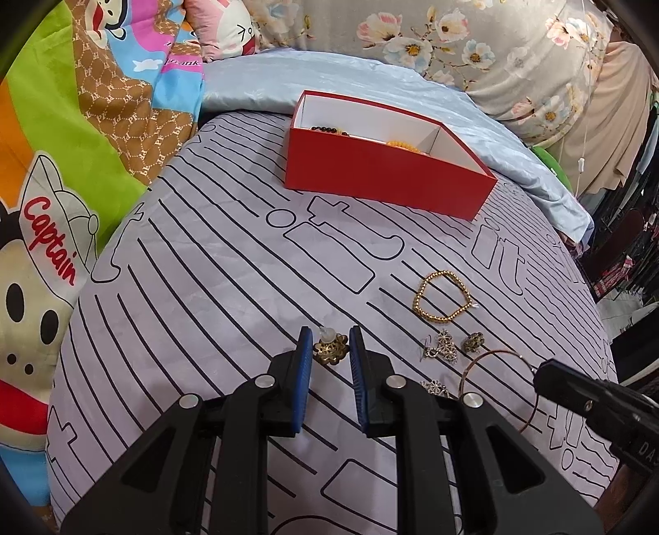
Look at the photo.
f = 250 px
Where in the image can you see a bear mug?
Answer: I don't see a bear mug.
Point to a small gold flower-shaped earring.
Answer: (330, 350)
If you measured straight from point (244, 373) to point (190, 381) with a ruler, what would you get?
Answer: Point (244, 373) and point (190, 381) are 3.3 cm apart.
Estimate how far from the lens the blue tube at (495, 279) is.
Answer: I don't see the blue tube anywhere in the frame.
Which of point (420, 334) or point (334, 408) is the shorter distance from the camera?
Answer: Between point (334, 408) and point (420, 334), the nearer to the camera turns out to be point (334, 408).
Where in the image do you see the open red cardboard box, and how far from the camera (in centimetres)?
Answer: (387, 181), 23.5 cm
